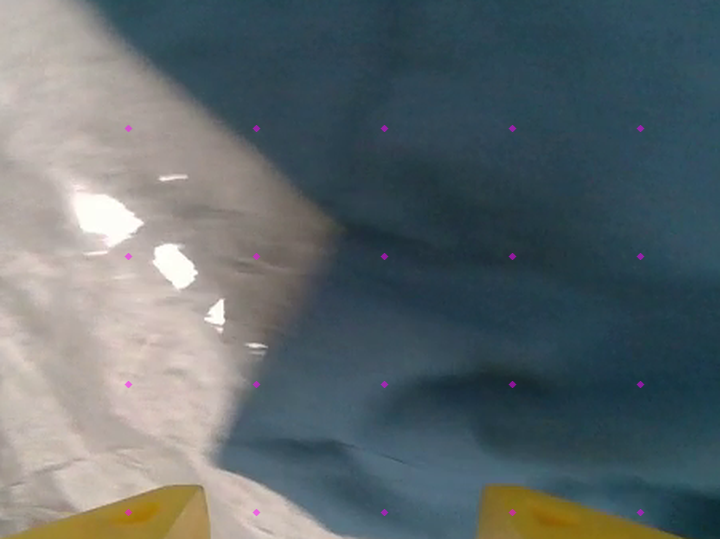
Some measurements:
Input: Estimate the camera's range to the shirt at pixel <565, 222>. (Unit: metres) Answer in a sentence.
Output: The shirt at pixel <565, 222> lies at roughly 0.115 m from the camera.
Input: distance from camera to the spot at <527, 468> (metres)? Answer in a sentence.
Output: The depth of the spot at <527, 468> is 0.130 m.
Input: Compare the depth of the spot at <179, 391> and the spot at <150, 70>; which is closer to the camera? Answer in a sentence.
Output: In the comparison between the spot at <179, 391> and the spot at <150, 70>, the closer to the camera is the spot at <150, 70>.
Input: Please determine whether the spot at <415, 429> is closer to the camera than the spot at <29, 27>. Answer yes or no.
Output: No
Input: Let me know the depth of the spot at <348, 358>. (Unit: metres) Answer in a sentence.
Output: The z-distance from the camera to the spot at <348, 358> is 0.126 m.
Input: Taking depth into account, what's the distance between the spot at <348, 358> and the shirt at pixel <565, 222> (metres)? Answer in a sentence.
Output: Measured in 3D, the distance from the spot at <348, 358> to the shirt at pixel <565, 222> is 0.049 m.
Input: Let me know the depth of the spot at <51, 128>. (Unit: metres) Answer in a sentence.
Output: Relative to the camera, the spot at <51, 128> sits at a depth of 0.113 m.
